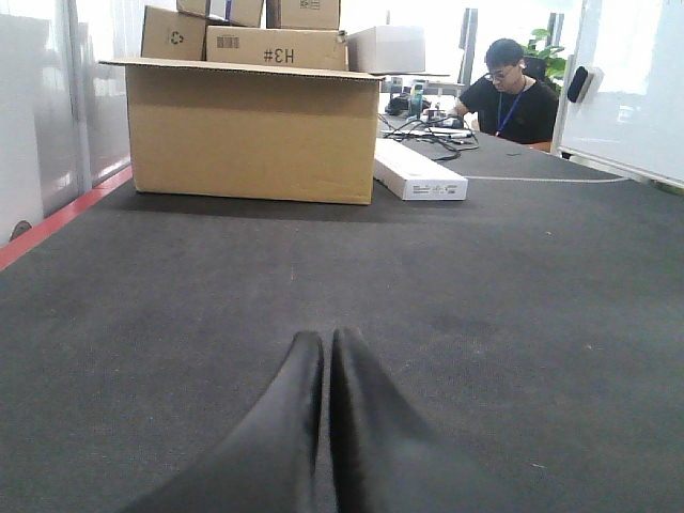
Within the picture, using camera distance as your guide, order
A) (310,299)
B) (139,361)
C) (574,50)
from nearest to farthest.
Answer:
(139,361), (310,299), (574,50)

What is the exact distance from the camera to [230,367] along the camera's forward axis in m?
0.464

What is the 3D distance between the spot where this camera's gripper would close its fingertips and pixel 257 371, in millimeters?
356

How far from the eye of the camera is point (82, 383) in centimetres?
43.2

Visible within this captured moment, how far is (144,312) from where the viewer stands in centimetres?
55.2

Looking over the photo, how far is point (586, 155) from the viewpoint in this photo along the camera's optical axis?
66.99 inches

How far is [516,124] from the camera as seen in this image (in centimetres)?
286.4

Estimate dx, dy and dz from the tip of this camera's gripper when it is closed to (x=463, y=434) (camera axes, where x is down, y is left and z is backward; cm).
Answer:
(12.1, -10.0, -27.5)

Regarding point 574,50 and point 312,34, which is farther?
point 574,50

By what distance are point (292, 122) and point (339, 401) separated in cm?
89.1

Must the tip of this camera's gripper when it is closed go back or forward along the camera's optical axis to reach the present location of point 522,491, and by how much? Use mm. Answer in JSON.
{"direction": "forward", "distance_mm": 225}

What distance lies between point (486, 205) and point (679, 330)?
527mm

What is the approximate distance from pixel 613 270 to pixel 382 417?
77.7cm

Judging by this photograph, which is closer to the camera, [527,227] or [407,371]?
[407,371]

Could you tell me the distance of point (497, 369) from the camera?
0.483 meters

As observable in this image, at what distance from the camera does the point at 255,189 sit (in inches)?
39.67

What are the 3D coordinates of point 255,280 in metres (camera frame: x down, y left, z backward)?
(0.060, 0.090, -0.650)

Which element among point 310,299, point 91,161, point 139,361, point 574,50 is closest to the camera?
point 139,361

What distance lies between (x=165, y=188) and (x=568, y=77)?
143.6 cm

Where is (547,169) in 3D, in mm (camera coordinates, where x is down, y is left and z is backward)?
(-181, -635, -1538)

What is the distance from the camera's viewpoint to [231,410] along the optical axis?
40.6 cm

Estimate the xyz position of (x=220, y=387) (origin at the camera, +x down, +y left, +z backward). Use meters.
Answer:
(0.128, 0.089, -0.435)

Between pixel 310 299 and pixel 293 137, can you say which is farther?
pixel 293 137

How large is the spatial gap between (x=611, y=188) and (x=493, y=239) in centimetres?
63.6

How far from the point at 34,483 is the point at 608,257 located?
78.2 cm

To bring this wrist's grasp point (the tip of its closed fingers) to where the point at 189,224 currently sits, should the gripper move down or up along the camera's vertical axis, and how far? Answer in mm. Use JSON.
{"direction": "up", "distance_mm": 41}

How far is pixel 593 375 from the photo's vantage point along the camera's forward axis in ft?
1.581
